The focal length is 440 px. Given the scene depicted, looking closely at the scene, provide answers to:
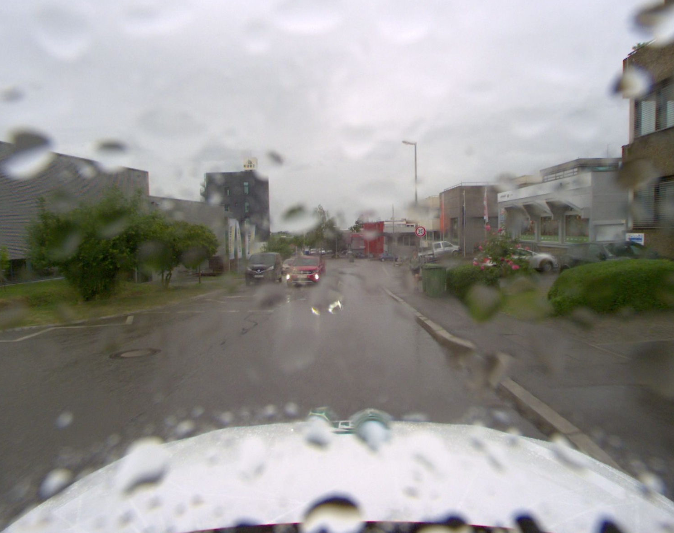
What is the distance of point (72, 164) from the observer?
3038 cm

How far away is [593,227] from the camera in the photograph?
2491cm

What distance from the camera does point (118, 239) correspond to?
1375 cm

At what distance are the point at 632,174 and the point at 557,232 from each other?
16578 mm

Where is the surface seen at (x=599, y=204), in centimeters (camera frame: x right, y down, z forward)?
(1498, -350, 2471)

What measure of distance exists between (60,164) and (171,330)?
26.0 m

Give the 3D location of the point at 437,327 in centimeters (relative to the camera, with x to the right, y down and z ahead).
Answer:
(193, 115, 842)

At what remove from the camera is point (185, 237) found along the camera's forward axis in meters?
20.2

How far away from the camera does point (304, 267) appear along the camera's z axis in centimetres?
2322

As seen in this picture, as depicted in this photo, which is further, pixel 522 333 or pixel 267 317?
pixel 267 317

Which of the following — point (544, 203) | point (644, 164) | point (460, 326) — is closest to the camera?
point (460, 326)

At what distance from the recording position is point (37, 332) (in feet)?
31.3

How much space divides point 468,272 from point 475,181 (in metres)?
39.5

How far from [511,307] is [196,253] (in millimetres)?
16962

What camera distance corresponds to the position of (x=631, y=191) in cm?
1655

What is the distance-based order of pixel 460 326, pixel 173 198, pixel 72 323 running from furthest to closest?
pixel 173 198
pixel 72 323
pixel 460 326

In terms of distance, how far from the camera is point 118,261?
13724 mm

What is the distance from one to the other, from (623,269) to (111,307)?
45.3 feet

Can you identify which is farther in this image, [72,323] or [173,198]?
[173,198]

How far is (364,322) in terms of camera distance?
32.8 feet

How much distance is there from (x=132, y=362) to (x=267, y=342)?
7.22 ft

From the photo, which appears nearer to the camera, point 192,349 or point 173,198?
point 192,349

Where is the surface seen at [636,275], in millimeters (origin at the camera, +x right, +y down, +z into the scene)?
(6095, 172, 8852)
